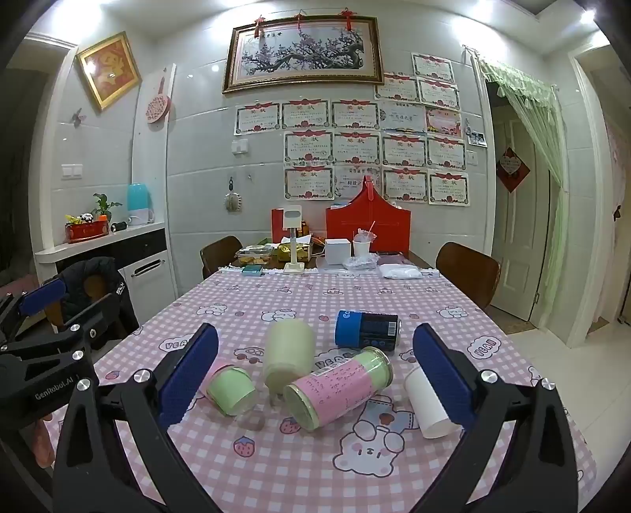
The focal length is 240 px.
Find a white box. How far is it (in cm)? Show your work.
Location: (336, 248)
Opposite edges: (325, 251), (350, 251)
Span in pixels = 350 - 325 = 25 px
Physical span ≈ 10.3 cm
Depth = focal length · physical span / span in pixels = 240 · 10.3 / 25 = 98.9 cm
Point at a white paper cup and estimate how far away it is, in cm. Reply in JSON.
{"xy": [434, 424], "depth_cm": 19.8}
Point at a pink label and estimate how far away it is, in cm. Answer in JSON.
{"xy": [336, 389], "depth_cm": 25.2}
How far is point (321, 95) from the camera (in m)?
1.189
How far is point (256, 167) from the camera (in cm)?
132.5
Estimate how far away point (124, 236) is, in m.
1.062
